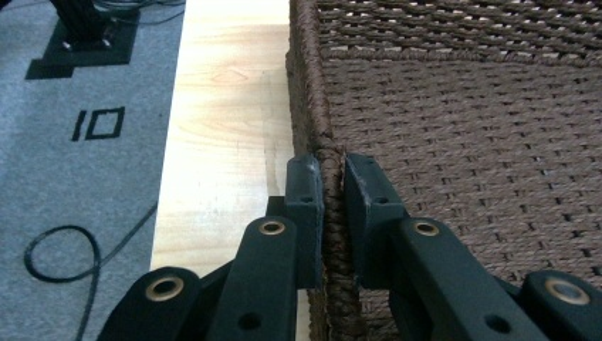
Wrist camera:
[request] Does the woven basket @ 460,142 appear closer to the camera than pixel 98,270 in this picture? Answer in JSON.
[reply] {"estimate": true}
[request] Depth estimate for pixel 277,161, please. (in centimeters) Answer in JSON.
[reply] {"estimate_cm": 23.5}
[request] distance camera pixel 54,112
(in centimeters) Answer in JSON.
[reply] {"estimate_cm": 101.2}
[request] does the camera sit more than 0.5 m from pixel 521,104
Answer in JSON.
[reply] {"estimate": false}
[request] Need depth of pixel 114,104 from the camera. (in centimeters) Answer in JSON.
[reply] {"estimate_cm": 103.2}
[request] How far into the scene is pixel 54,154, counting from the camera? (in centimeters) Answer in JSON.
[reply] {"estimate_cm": 93.6}
